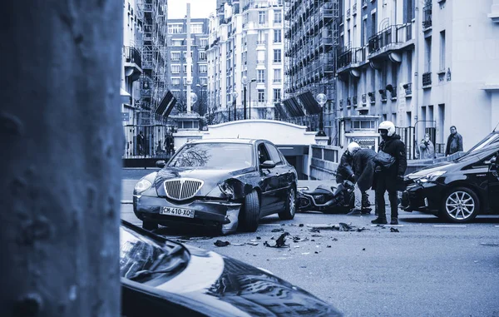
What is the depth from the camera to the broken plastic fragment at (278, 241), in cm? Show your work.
Edges: (264, 245), (289, 233)
Actual span across the line of sight: about 39.2 cm
Apparent span = sqrt((289 - 264)^2 + (245 - 233)^2) = 28 px
Focal length: about 830 px
Depth = focal length * actual span / apparent span = 830 * 39.2 / 28 = 1162.0 cm
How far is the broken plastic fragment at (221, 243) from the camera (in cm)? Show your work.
Edges: (213, 243), (230, 243)
Actual span across the line of sight: about 24.5 cm
Apparent span = 230 - 213 = 17 px
Depth = focal length * actual span / apparent span = 830 * 24.5 / 17 = 1196.2 cm
